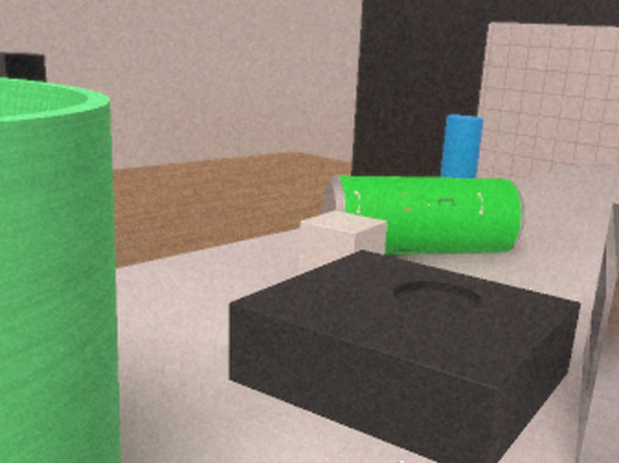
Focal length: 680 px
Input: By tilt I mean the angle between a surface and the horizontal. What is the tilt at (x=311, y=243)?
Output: About 90 degrees
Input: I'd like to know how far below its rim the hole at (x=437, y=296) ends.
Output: About 0.4 centimeters
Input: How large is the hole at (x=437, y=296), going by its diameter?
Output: About 3.9 centimeters
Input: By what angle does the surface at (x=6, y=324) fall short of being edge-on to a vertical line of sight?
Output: About 1 degree
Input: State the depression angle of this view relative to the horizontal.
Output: About 15 degrees
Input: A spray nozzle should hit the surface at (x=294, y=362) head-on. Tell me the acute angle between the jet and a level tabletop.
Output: About 0 degrees
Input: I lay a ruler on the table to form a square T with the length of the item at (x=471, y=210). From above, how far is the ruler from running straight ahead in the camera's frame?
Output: About 11 degrees
